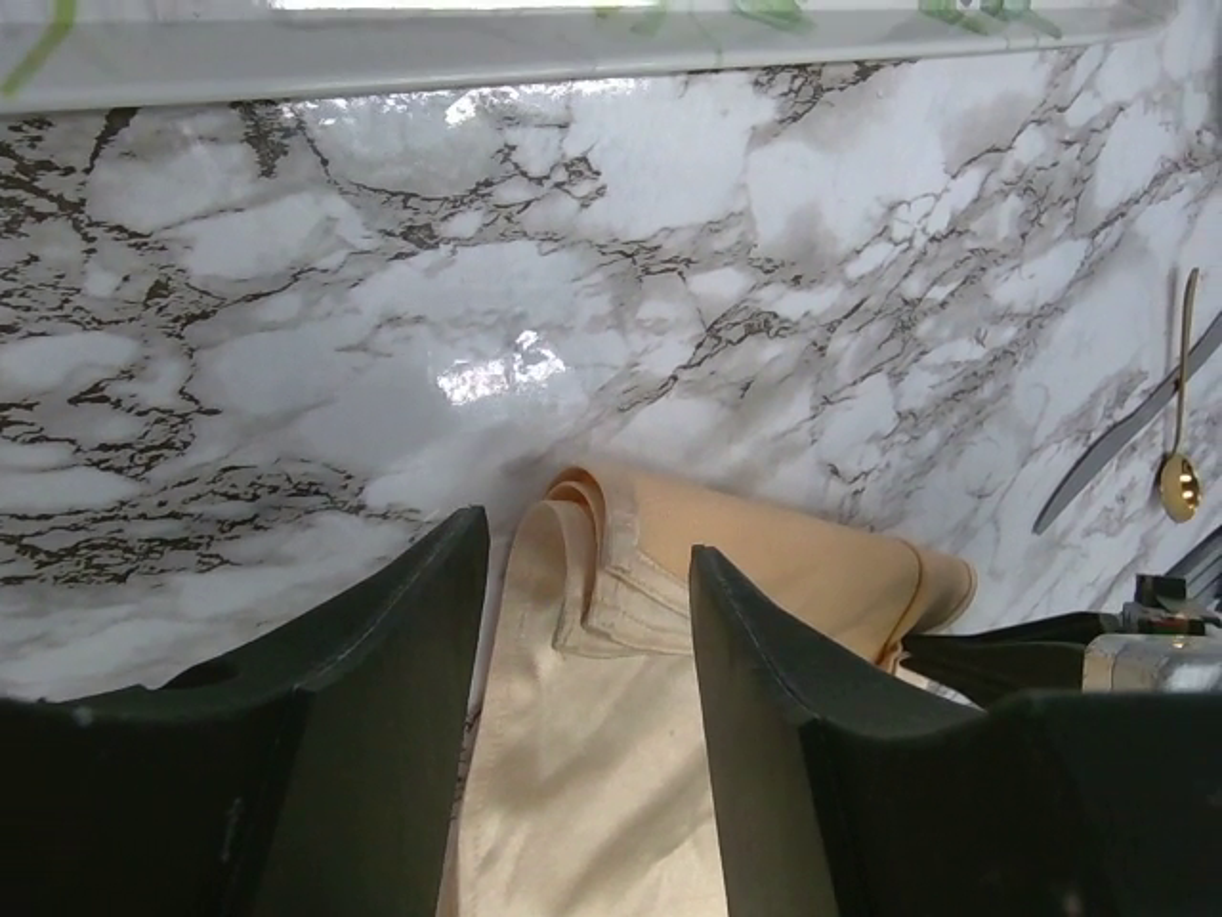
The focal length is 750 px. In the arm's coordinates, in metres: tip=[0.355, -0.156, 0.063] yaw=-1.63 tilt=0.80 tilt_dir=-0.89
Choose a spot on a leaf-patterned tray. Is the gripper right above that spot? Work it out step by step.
Leaf-patterned tray: at (69, 52)
Where the gripper would land: (475, 489)
Error right in the image ≈ -0.063 m
Error up in the image ≈ 0.089 m
Image right, in the arm's axes = (cos(yaw), sin(yaw)) = (cos(-1.63), sin(-1.63)) = (-0.059, -0.998)
Image up, in the arm's axes = (-sin(yaw), cos(yaw)) = (0.998, -0.059)
Move = error right * image right + error up * image up = -0.063 * (-0.059, -0.998) + 0.089 * (0.998, -0.059) = (0.093, 0.058) m
Goal = tip + move = (0.355, -0.156) + (0.093, 0.058) = (0.448, -0.098) m
Distance to move = sqrt(0.093^2 + 0.058^2) = 0.110 m
Lined up (within 0.02 m)? 0.110 >= 0.02, so no
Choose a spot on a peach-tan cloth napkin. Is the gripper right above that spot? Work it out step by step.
Peach-tan cloth napkin: at (587, 803)
Where the gripper would land: (475, 489)
Error right in the image ≈ 0.031 m
Error up in the image ≈ -0.119 m
Image right, in the arm's axes = (cos(yaw), sin(yaw)) = (cos(-1.63), sin(-1.63)) = (-0.059, -0.998)
Image up, in the arm's axes = (-sin(yaw), cos(yaw)) = (0.998, -0.059)
Move = error right * image right + error up * image up = 0.031 * (-0.059, -0.998) + (-0.119) * (0.998, -0.059) = (-0.121, -0.024) m
Goal = tip + move = (0.355, -0.156) + (-0.121, -0.024) = (0.234, -0.180) m
Distance to move = sqrt((-0.121)^2 + (-0.024)^2) = 0.123 m
Lined up (within 0.02 m)? 0.123 >= 0.02, so no
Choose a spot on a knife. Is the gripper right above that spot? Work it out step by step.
Knife: at (1110, 444)
Where the gripper would land: (475, 489)
Error right in the image ≈ 0.394 m
Error up in the image ≈ -0.071 m (as if seen from straight overhead; perspective puts the point's pixel above the landing spot)
Image right, in the arm's axes = (cos(yaw), sin(yaw)) = (cos(-1.63), sin(-1.63)) = (-0.059, -0.998)
Image up, in the arm's axes = (-sin(yaw), cos(yaw)) = (0.998, -0.059)
Move = error right * image right + error up * image up = 0.394 * (-0.059, -0.998) + (-0.071) * (0.998, -0.059) = (-0.094, -0.389) m
Goal = tip + move = (0.355, -0.156) + (-0.094, -0.389) = (0.261, -0.545) m
Distance to move = sqrt((-0.094)^2 + (-0.389)^2) = 0.400 m
Lined up (within 0.02 m)? 0.400 >= 0.02, so no
